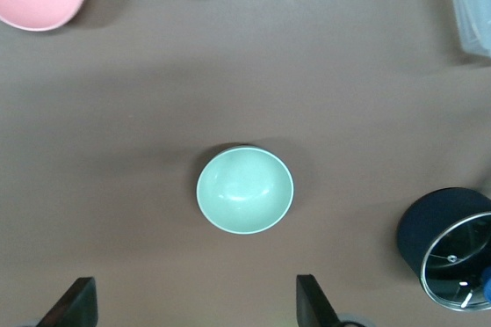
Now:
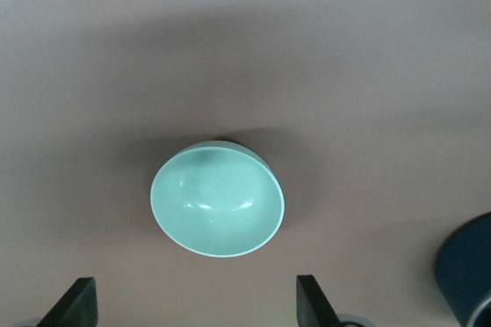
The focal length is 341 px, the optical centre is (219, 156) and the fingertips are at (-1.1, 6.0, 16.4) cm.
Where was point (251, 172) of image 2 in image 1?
[269, 167]
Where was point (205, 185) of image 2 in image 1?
[233, 178]
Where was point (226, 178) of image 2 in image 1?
[250, 172]
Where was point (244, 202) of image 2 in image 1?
[263, 190]
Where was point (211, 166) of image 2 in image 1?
[239, 163]
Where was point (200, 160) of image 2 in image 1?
[231, 159]
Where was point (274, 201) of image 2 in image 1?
[286, 187]
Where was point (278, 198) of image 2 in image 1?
[289, 184]
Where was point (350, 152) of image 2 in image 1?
[335, 152]
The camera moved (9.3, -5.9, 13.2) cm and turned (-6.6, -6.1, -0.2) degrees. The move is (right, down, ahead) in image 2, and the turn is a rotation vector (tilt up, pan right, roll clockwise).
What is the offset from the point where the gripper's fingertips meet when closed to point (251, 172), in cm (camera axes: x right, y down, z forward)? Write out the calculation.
Same point in image 1: (269, 167)
Lens distortion: small
Corrected for the turn = (269, 167) rotated by (6.6, 6.1, 0.2) degrees = (307, 128)
Parallax in x = 307 - 251 = 56 px
Pixels from centre = 307 - 219 = 88 px
Depth = (focal length * move right - pixels from centre * move ahead) / parallax = (341 * 9.3 - 88 * 13.2) / 56 = (3171.3 - 1161.6) / 56 = 2009.7 / 56 = 35.9 cm
Right of the camera = (x - centre x) * depth / focal length = (251 - 219) * 35.9 / 341 = 3.4 cm
Down from the camera = (y - centre y) * depth / focal length = (172 - 156) * 35.9 / 341 = 1.7 cm
From the fingertips = (right, down, depth) - fingertips = (3.4, 1.7, 35.9) - (-1.1, 6.0, 16.4) = (4.5, -4.3, 19.5) cm
If I closed now, would that point be between the fingertips? no
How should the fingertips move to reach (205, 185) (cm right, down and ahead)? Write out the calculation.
Same point in image 1: (233, 178)
Lens distortion: small
Corrected for the turn = (233, 178) rotated by (6.6, 6.1, 0.2) degrees = (270, 139)
Parallax in x = 270 - 205 = 65 px
Pixels from centre = 270 - 219 = 51 px
Depth = (focal length * move right - pixels from centre * move ahead) / parallax = (341 * 9.3 - 51 * 13.2) / 65 = (3171.3 - 673.2) / 65 = 2498.1 / 65 = 38.4 cm
Right of the camera: about -1.7 cm
Down from the camera: about 3.4 cm
From the fingertips = (right, down, depth) - fingertips = (-1.7, 3.4, 38.4) - (-1.1, 6.0, 16.4) = (-0.6, -2.6, 22.0) cm
If I closed now, would that point be between the fingertips? no
